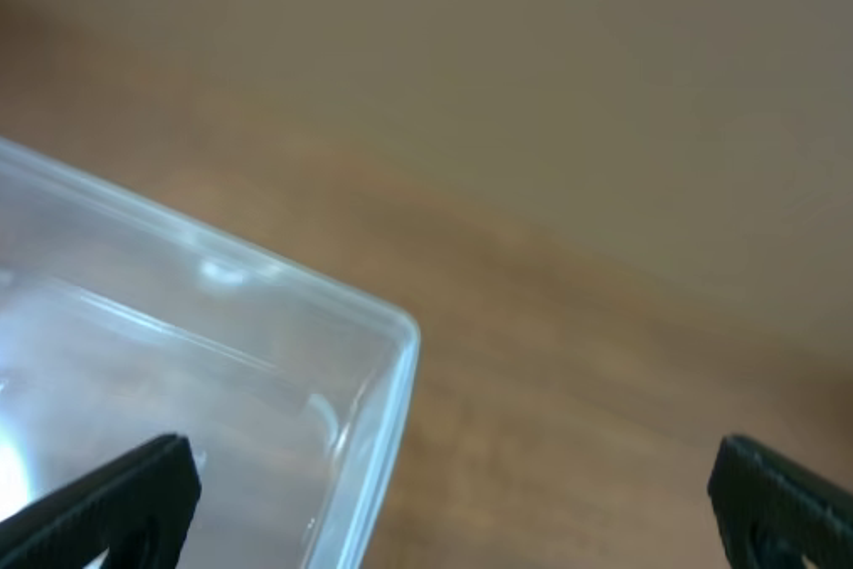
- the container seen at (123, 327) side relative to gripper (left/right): left
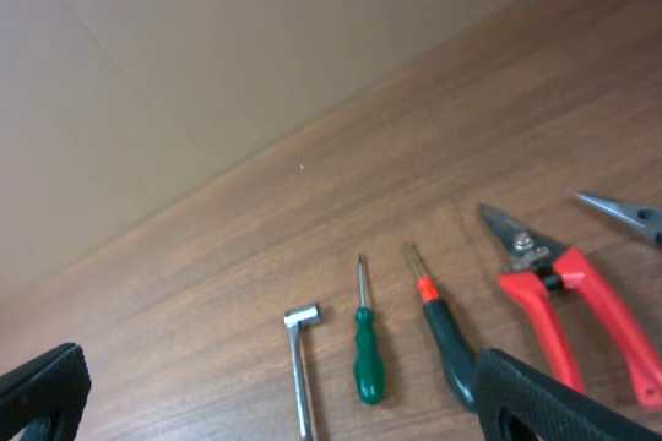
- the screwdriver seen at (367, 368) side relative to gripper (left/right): right
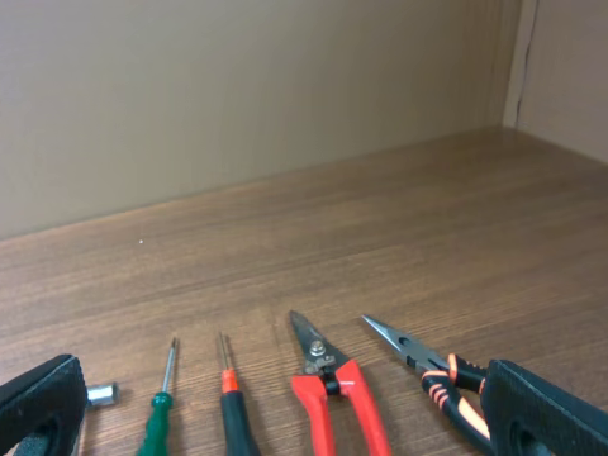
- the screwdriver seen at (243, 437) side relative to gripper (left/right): left
